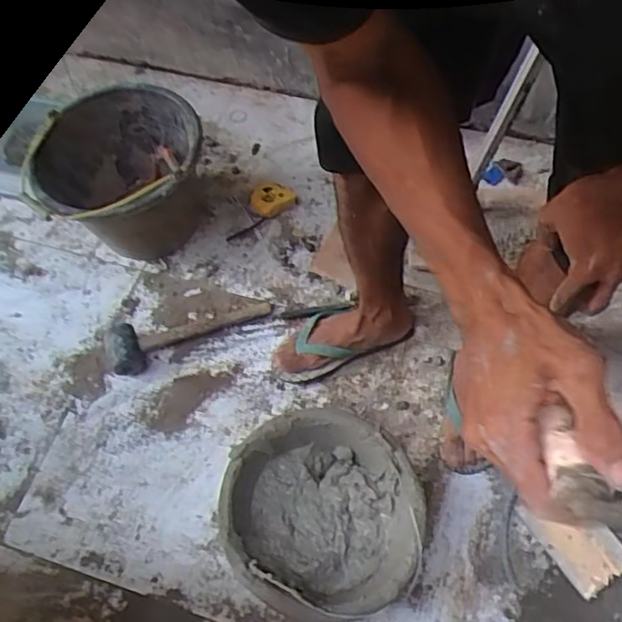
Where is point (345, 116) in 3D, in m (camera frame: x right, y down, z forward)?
(0.026, -0.143, 0.460)

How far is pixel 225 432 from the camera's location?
99.4cm

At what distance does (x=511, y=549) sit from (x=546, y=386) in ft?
2.118

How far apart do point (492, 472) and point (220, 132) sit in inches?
33.03

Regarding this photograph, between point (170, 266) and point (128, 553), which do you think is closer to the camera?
point (128, 553)

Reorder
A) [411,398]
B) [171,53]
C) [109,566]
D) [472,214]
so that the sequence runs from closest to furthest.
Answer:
1. [472,214]
2. [109,566]
3. [411,398]
4. [171,53]

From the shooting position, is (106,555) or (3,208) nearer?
(106,555)

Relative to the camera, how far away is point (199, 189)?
1.199 meters

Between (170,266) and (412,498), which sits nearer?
(412,498)

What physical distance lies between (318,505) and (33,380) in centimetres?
51.4

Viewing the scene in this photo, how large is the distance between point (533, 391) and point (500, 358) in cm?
2.8

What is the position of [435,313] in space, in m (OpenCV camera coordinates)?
(0.217, 0.005, 1.087)

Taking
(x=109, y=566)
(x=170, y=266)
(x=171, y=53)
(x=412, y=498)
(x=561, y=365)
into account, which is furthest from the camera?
(x=171, y=53)

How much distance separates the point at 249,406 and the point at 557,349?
722 millimetres

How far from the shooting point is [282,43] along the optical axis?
1.251 meters

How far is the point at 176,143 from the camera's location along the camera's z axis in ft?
3.636

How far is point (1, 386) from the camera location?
999 millimetres

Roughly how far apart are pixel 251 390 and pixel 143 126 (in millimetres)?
512

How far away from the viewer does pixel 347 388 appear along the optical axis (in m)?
1.028

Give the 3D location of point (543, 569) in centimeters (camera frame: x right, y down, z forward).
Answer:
(32.7, 36.4, 87.6)

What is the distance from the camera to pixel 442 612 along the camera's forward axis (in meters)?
0.862

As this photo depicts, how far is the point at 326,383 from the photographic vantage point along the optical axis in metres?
1.033

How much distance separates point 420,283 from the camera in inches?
43.63
